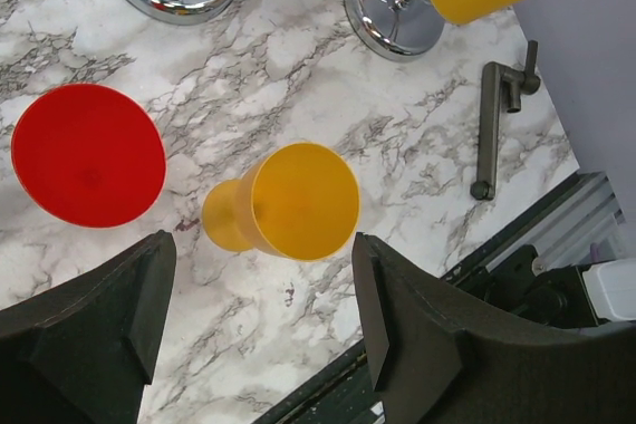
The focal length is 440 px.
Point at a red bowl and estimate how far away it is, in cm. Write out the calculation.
Pixel: (89, 161)
Endpoints: (35, 101), (145, 211)
Size in pixels = sqrt((145 - 35)**2 + (211 - 101)**2) = 156 px
Actual size ~ 8.6 cm
Depth = focal length * actual size / size in pixels = 440 * 8.6 / 156 = 24.3 cm
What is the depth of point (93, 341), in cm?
8.7
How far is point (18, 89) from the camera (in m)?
0.385
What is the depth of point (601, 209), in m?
0.693
